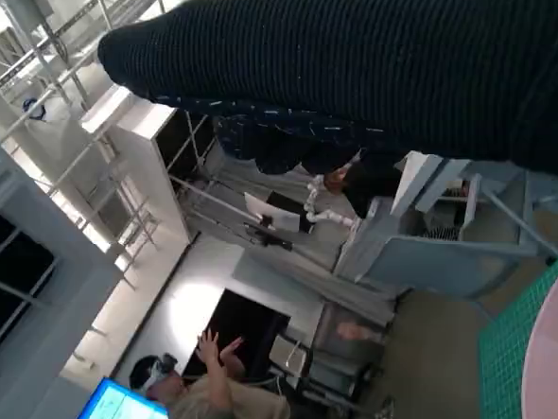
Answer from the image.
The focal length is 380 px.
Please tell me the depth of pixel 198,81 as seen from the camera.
Around 87 mm
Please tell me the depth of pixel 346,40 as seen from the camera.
Around 72 mm
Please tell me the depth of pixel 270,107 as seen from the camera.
Around 84 mm
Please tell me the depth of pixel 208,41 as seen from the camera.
Around 83 mm
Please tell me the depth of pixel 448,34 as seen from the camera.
Around 66 mm
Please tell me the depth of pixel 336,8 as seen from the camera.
Around 73 mm
